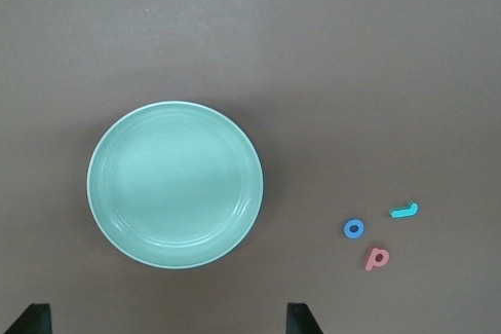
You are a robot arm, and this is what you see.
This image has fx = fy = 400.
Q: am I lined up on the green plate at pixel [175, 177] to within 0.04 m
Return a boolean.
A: true
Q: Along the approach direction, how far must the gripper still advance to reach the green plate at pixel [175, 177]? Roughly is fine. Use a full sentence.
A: The fingertips would draw level with the green plate at pixel [175, 177] after a forward move of 31 cm.
